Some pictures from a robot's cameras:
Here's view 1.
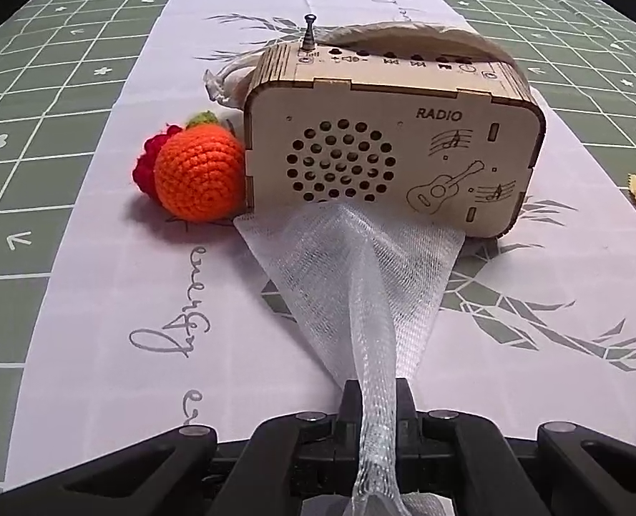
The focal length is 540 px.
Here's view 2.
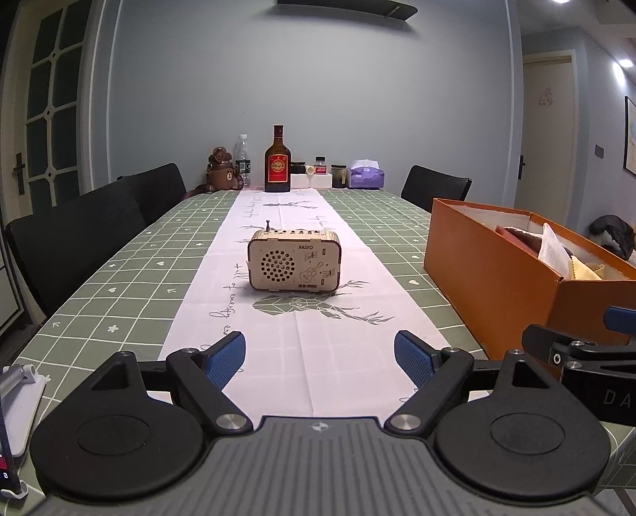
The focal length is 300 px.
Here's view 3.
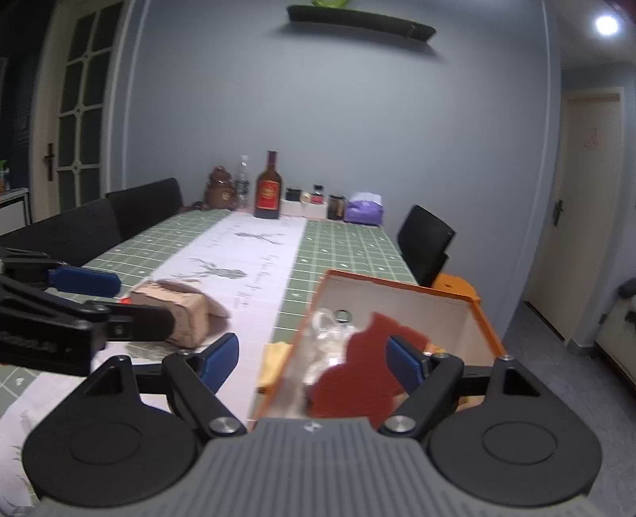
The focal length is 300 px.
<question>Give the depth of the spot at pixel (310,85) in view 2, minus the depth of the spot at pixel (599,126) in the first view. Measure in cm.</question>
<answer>76.2cm</answer>
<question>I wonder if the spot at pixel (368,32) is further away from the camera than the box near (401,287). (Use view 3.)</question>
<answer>yes</answer>
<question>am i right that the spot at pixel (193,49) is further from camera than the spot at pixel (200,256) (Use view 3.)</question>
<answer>yes</answer>
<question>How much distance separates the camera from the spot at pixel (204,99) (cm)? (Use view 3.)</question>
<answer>109.7cm</answer>
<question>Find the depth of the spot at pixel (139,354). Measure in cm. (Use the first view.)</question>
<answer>18.5cm</answer>
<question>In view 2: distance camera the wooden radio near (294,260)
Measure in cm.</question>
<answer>36.8cm</answer>
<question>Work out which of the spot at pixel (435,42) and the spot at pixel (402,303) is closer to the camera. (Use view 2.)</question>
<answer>the spot at pixel (402,303)</answer>
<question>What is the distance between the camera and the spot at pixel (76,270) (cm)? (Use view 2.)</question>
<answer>38.2cm</answer>
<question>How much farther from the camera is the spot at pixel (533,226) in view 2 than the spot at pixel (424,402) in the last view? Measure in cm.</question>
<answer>37.1cm</answer>
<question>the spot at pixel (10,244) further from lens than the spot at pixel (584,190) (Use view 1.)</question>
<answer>no</answer>
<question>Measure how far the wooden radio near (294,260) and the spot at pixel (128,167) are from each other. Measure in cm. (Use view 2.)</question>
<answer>118.9cm</answer>
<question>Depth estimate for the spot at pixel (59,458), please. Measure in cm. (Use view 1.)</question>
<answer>15.1cm</answer>
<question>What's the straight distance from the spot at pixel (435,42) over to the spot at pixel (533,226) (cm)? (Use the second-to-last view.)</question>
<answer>121.6cm</answer>
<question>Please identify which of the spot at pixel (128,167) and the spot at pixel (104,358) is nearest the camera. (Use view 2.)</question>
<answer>the spot at pixel (104,358)</answer>
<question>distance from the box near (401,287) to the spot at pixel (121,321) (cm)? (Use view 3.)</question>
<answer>34.8cm</answer>
